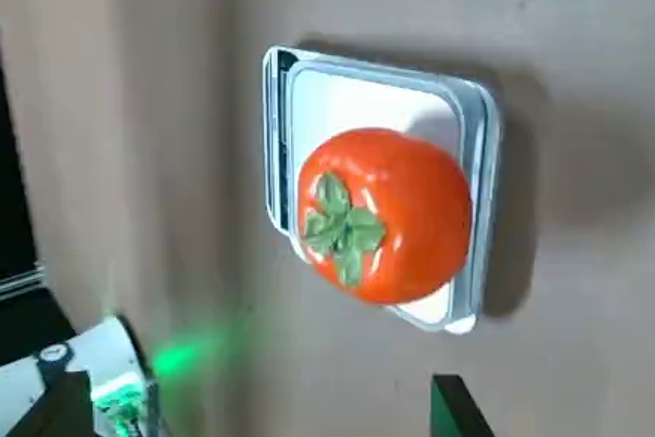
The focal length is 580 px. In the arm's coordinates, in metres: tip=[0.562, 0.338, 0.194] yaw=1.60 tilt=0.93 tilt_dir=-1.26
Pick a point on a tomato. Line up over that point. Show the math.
Tomato: pixel (411, 209)
Where the gripper would land: (604, 207)
Offset right in the picture ≈ -0.040 m
Offset up in the picture ≈ 0.010 m
Picture right, in the arm's axes = (cos(yaw), sin(yaw)) = (cos(1.60), sin(1.60)) = (-0.029, 1.000)
Picture up, in the arm's axes = (-sin(yaw), cos(yaw)) = (-1.000, -0.029)
Move = offset right · picture right + offset up · picture up = -0.040 · (-0.029, 1.000) + 0.010 · (-1.000, -0.029) = (-0.009, -0.040) m
Goal = tip + move = (0.562, 0.338) + (-0.009, -0.040) = (0.553, 0.298) m
Length of the move = √((-0.009)² + (-0.040)²) = 0.041 m
Lined up before the move (within 0.02 m)? 0.041 ≥ 0.02, so no
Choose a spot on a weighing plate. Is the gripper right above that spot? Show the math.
Weighing plate: pixel (331, 105)
Where the gripper would land: (604, 207)
Offset right in the picture ≈ -0.150 m
Offset up in the picture ≈ 0.027 m
Picture right, in the arm's axes = (cos(yaw), sin(yaw)) = (cos(1.60), sin(1.60)) = (-0.029, 1.000)
Picture up, in the arm's axes = (-sin(yaw), cos(yaw)) = (-1.000, -0.029)
Move = offset right · picture right + offset up · picture up = -0.150 · (-0.029, 1.000) + 0.027 · (-1.000, -0.029) = (-0.023, -0.151) m
Goal = tip + move = (0.562, 0.338) + (-0.023, -0.151) = (0.539, 0.187) m
Length of the move = √((-0.023)² + (-0.151)²) = 0.153 m
Lined up (within 0.02 m)? 0.153 ≥ 0.02, so no
